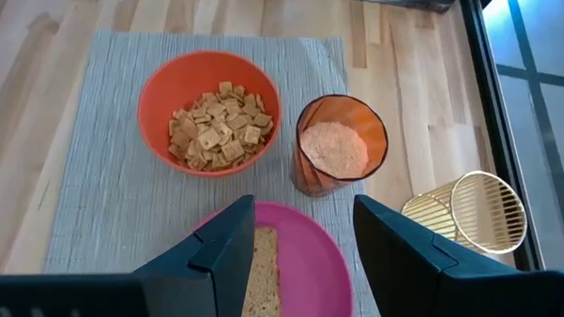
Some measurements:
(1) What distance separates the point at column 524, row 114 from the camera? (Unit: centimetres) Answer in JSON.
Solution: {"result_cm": 154.2}
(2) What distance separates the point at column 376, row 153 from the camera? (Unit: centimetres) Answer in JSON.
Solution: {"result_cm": 29.4}
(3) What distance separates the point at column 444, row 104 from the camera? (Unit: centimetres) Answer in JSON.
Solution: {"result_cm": 45.7}
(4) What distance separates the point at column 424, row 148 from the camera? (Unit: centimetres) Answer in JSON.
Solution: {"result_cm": 42.3}
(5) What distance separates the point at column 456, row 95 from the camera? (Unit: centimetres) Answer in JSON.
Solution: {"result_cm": 46.8}
